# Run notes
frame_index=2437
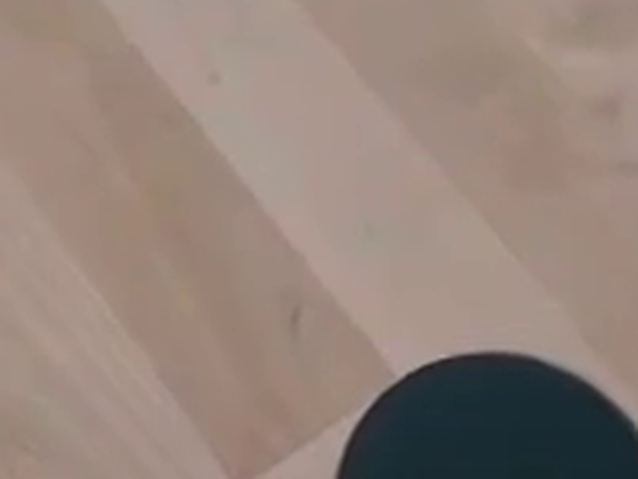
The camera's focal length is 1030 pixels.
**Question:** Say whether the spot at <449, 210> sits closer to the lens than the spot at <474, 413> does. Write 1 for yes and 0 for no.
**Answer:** 0

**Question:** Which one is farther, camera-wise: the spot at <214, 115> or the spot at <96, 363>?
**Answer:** the spot at <214, 115>

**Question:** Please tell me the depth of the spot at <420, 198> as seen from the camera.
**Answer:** 27.7 cm

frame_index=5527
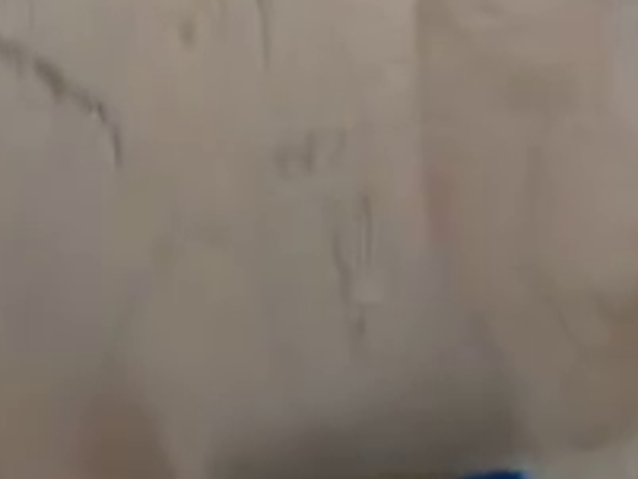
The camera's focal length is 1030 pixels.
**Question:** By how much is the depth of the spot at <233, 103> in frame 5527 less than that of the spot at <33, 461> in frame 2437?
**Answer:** 13.4 cm

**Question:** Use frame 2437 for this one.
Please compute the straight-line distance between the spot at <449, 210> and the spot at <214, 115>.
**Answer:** 6.8 cm

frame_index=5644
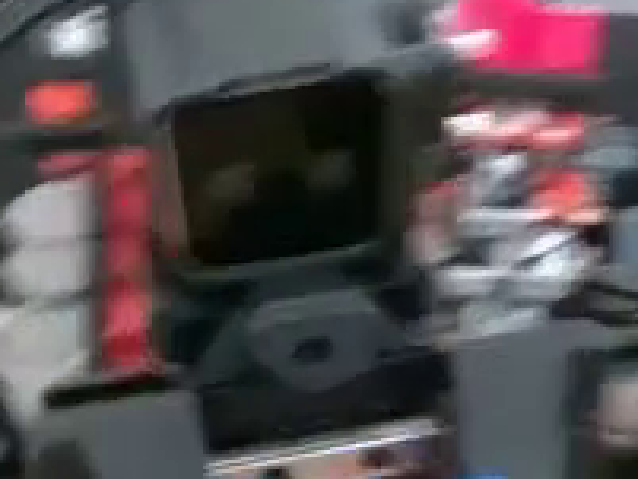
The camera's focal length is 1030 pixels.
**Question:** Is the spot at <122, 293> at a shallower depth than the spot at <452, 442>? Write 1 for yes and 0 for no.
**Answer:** 0

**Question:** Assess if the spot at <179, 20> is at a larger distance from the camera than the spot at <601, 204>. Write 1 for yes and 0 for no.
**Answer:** 0

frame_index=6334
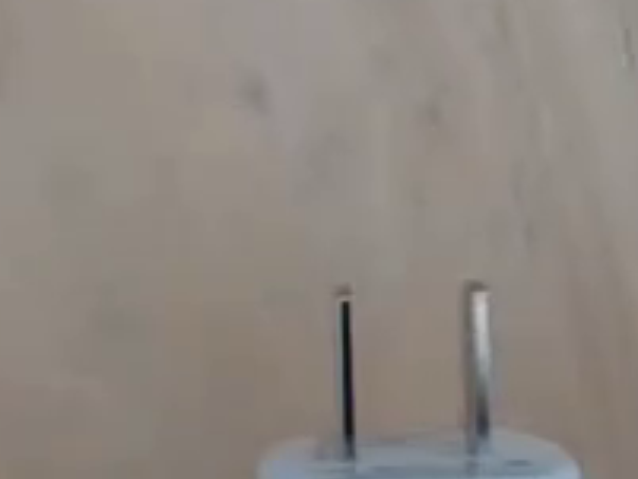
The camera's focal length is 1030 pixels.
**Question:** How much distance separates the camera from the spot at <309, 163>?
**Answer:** 13.6 cm

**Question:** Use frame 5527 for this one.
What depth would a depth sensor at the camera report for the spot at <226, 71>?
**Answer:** 9.6 cm

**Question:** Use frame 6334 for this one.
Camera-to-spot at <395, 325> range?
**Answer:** 13.5 cm

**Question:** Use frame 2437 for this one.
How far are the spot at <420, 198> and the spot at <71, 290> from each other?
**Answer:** 9.4 cm

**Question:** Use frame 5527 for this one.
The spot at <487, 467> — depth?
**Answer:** 11.4 cm

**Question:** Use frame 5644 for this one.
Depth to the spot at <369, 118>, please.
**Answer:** 19.0 cm

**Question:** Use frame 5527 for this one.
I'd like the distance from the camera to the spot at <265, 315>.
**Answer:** 10.4 cm

